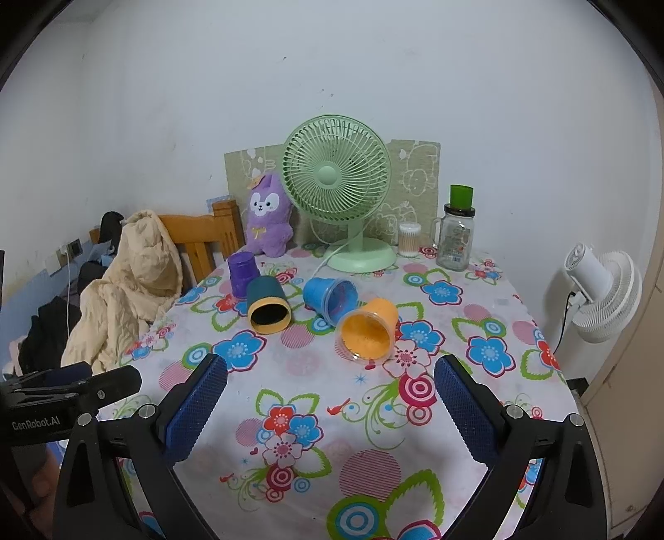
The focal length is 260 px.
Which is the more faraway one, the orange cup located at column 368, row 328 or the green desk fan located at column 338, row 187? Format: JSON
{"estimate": "green desk fan"}
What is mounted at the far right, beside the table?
It is a small white fan.
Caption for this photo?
A gripper reaches toward a table with a floral cloth and assorted household items.
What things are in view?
In view are a green fan, a white fan, a purple plush toy, several colored cups, a glass jar, a small white tub, a flowery tablecloth, a wooden chair, a cream-colored garment and a black gripper.
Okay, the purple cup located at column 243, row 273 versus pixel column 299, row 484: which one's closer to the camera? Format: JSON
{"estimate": "pixel column 299, row 484"}
